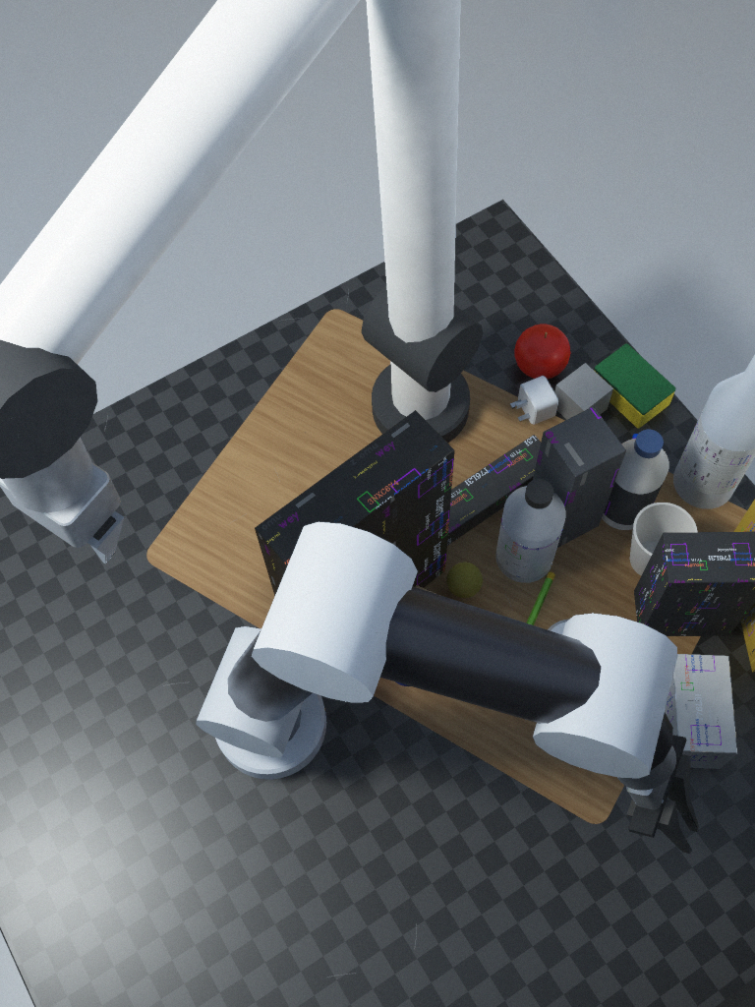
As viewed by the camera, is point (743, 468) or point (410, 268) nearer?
point (410, 268)

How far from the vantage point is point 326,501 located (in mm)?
1060

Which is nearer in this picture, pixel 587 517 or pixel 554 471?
pixel 554 471

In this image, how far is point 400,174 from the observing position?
1006 mm

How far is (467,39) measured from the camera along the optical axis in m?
2.616

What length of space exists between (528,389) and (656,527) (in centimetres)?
23.7

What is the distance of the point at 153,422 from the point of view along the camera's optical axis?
4.793ft

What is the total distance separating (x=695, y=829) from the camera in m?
1.095

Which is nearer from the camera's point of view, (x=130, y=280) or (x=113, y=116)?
(x=130, y=280)

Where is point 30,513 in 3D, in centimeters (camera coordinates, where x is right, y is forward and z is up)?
(-29.3, 94.3, -0.9)

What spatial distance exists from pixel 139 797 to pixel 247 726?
0.230 m

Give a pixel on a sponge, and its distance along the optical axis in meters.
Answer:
(635, 385), 1.420 meters

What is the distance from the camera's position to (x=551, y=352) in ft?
4.659

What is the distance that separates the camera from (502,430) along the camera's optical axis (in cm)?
144.2

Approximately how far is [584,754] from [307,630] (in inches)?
10.74

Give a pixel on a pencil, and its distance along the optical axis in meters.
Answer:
(541, 598), 1.331 meters

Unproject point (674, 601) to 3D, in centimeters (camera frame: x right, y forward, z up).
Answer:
(32.2, 121.0, -10.6)

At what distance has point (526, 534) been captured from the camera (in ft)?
4.051

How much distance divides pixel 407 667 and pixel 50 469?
0.311 m
